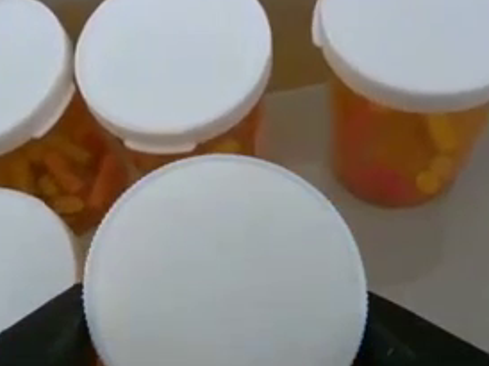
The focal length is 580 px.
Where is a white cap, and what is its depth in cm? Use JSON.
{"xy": [434, 2], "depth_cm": 11.5}
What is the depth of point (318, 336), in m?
0.093
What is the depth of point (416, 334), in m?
0.082
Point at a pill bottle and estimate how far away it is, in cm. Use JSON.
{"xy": [172, 47], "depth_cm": 13.4}
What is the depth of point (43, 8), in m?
0.143
